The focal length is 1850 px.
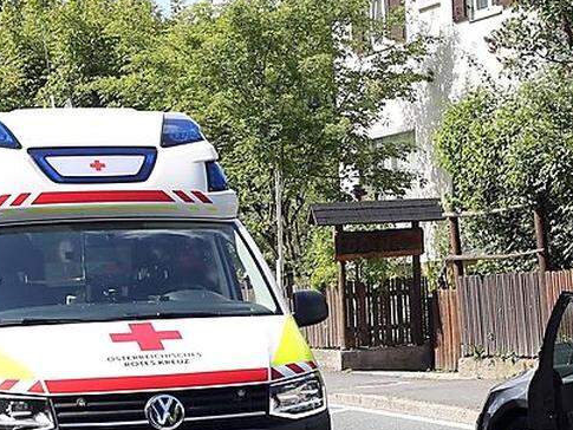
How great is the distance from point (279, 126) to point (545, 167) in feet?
22.3

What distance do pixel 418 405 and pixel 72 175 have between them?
35.9ft

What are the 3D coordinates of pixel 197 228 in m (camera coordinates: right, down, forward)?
(-0.50, 0.08, 10.58)

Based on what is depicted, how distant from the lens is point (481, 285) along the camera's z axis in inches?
1036

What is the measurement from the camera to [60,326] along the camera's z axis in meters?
9.57

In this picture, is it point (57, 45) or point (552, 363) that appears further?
point (57, 45)

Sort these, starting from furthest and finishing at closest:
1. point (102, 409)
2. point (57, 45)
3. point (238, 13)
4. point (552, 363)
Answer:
point (57, 45) → point (238, 13) → point (552, 363) → point (102, 409)

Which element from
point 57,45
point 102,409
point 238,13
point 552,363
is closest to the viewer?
point 102,409

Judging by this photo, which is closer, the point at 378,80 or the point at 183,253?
the point at 183,253

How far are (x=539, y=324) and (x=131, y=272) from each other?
15210mm

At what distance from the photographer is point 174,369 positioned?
9.11 m

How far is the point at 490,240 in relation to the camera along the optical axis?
28.0 metres

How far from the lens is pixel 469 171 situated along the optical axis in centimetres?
2820

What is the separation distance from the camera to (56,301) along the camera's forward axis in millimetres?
9954

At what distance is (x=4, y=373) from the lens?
9.09 metres

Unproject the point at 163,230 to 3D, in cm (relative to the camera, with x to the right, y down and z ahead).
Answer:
(-69, 9, 1046)

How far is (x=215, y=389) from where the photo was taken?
9.14m

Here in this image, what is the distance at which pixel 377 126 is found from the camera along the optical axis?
3651 cm

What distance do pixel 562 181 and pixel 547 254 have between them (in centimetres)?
240

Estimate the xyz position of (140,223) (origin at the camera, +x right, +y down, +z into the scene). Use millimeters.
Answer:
(-819, 51, 10458)

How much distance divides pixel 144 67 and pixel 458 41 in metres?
6.68

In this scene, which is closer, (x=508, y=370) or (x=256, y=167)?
(x=508, y=370)

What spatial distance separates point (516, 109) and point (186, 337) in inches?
747
